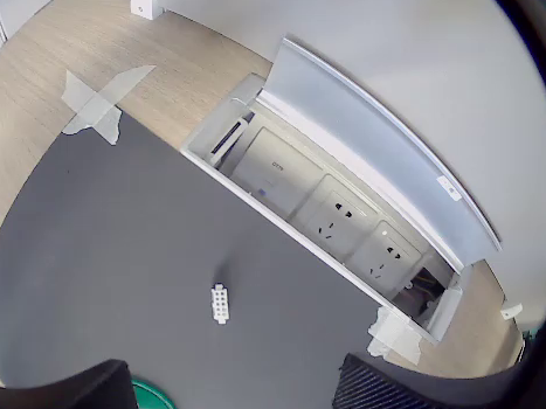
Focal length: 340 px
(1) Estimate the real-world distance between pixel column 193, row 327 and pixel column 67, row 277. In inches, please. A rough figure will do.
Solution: about 5 inches
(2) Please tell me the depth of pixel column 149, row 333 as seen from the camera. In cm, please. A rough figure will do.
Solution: about 24 centimeters
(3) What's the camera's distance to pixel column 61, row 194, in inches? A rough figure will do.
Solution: about 10 inches
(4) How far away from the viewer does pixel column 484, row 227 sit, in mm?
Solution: about 251 millimeters
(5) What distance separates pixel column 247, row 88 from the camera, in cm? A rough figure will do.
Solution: about 31 centimeters
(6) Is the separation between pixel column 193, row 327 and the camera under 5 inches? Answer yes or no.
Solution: no
